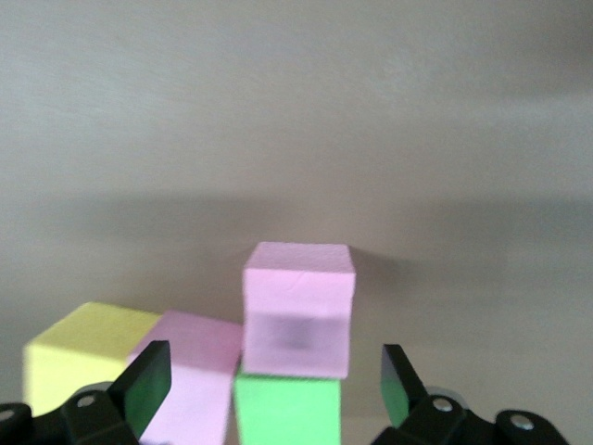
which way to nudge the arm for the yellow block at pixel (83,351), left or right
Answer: Left
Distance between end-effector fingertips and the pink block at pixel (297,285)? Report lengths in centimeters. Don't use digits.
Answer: Four centimetres
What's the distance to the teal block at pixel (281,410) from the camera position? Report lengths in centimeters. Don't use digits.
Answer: Twenty centimetres
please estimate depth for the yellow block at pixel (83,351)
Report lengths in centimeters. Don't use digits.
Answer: Twenty-one centimetres
